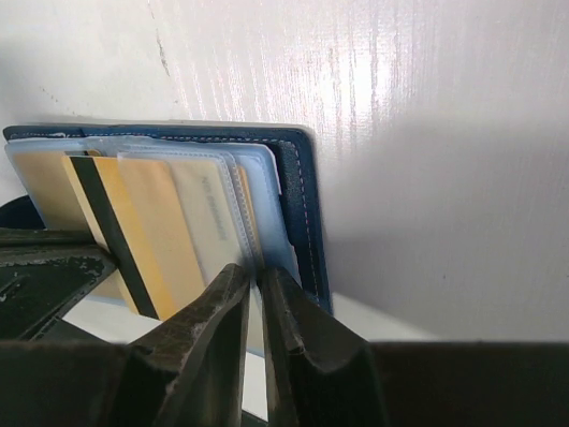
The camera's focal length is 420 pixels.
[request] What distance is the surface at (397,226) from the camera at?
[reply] About 120 mm from the camera.
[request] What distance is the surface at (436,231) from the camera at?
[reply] About 115 mm from the camera.
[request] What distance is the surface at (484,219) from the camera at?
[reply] About 107 mm from the camera.
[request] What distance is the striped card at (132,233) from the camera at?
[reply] About 166 mm from the camera.
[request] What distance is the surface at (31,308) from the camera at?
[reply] About 167 mm from the camera.
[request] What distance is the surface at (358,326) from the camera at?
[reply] About 150 mm from the camera.
